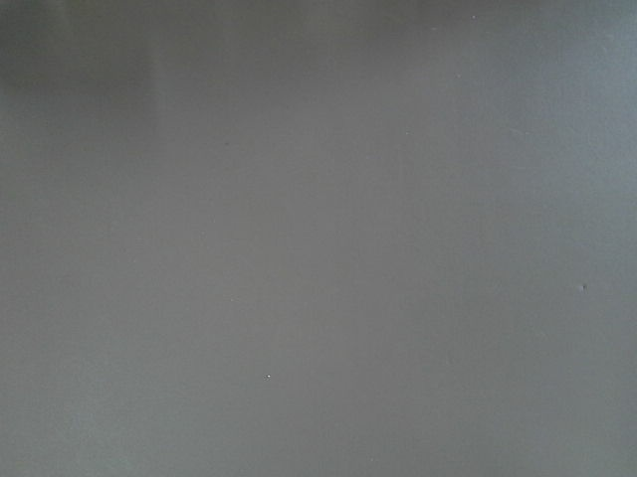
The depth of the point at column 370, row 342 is 36.8 cm.
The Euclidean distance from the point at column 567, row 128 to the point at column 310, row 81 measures 20.1 cm.
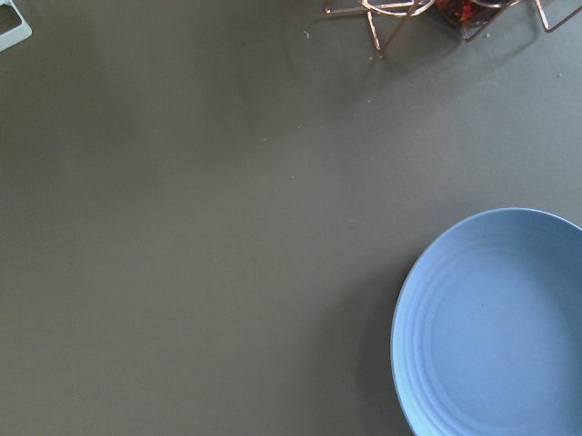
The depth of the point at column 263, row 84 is 35.5 cm.
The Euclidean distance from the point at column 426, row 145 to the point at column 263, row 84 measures 15.1 cm.
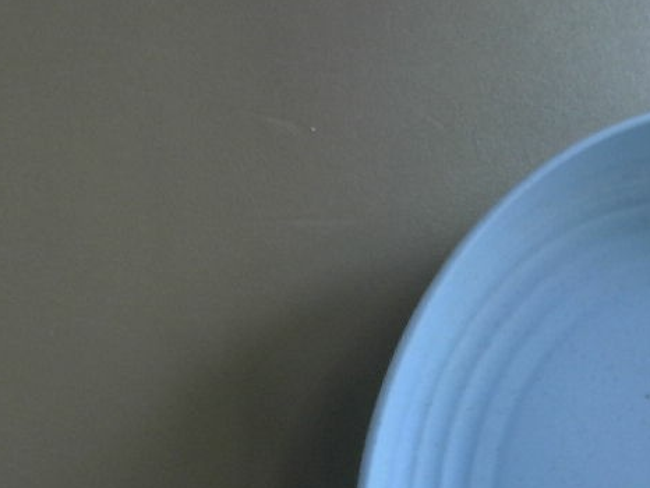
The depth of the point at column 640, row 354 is 18.6 cm.
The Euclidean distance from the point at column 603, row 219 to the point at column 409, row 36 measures 7.6 cm.
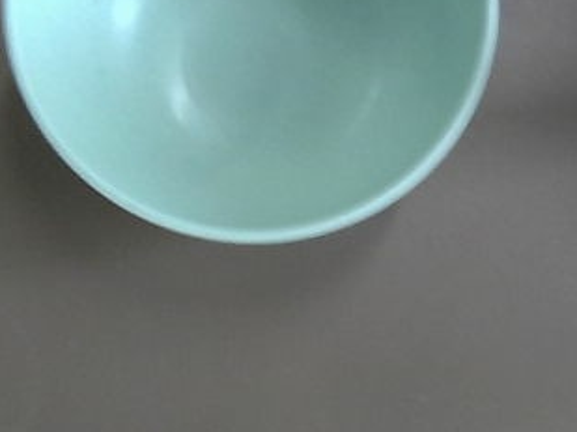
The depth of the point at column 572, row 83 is 30.2 cm.
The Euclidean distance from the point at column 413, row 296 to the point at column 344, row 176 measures 5.4 cm.
